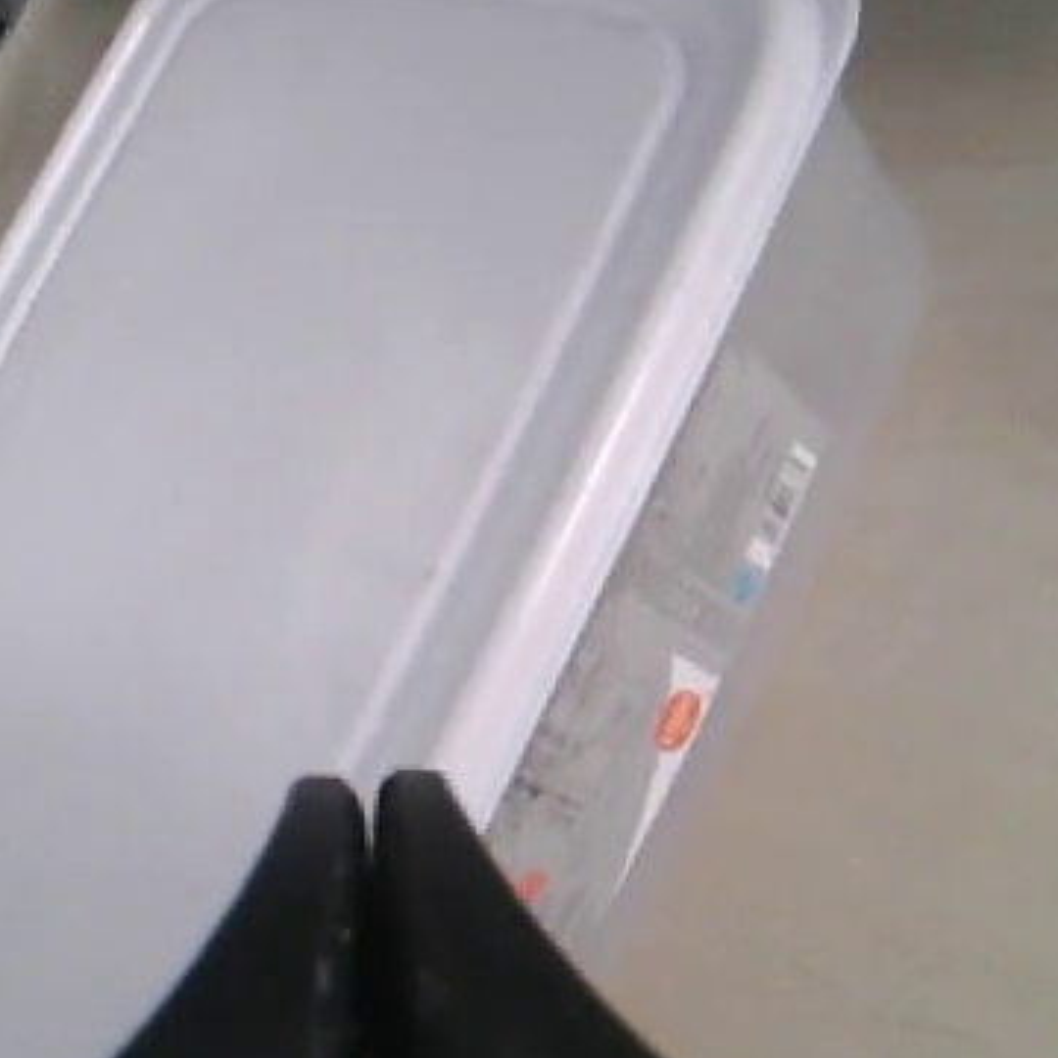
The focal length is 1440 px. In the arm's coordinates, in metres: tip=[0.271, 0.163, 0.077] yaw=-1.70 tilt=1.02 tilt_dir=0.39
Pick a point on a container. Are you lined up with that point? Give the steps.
Container: at (286, 465)
Where the gripper would land, going straight down: (809, 1011)
Error right in the picture ≈ -0.036 m
Error up in the picture ≈ 0.063 m
Picture right, in the arm's axes = (cos(yaw), sin(yaw)) = (cos(-1.70), sin(-1.70)) = (-0.129, -0.992)
Picture up, in the arm's axes = (-sin(yaw), cos(yaw)) = (0.992, -0.129)
Move = error right × picture right + error up × picture up = -0.036 × (-0.129, -0.992) + 0.063 × (0.992, -0.129) = (0.067, 0.028) m
New position = tip + move = (0.271, 0.163) + (0.067, 0.028) = (0.338, 0.191) m
Length of the move = √(0.067² + 0.028²) = 0.073 m
Lined up (within 0.02 m)? 0.073 ≥ 0.02, so no
